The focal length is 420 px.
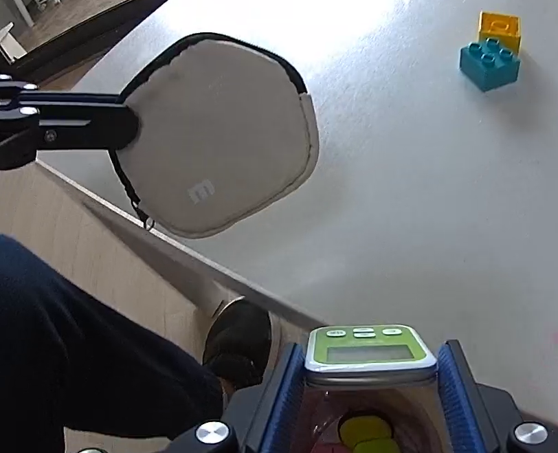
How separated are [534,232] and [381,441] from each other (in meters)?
0.428

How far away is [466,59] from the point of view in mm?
258

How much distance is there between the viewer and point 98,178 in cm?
31.9

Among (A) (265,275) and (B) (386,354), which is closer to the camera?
(B) (386,354)

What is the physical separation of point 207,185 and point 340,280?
9.1cm

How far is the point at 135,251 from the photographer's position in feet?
1.785

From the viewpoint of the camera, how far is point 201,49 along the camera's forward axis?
15.4cm

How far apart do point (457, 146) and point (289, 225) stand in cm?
11.3

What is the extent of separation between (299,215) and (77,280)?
816 mm

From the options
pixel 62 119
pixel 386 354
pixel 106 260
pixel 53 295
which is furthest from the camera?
pixel 106 260

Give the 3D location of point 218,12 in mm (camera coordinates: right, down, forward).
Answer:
(-74, -227, 411)

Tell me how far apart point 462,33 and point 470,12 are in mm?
38

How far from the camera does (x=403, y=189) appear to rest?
0.768 feet

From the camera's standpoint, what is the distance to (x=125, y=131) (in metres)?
0.162

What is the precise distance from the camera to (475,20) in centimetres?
30.3

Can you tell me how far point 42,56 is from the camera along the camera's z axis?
1.421m

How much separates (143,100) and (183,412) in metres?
0.396

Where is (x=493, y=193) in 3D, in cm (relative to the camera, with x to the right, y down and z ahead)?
(11.9, -2.0, 21.6)

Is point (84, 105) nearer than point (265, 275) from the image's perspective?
Yes

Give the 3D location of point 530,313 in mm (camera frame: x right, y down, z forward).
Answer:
(121, 42, 177)

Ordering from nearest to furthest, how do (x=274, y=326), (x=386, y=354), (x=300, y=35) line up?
1. (x=386, y=354)
2. (x=300, y=35)
3. (x=274, y=326)

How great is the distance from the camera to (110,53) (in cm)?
43.6
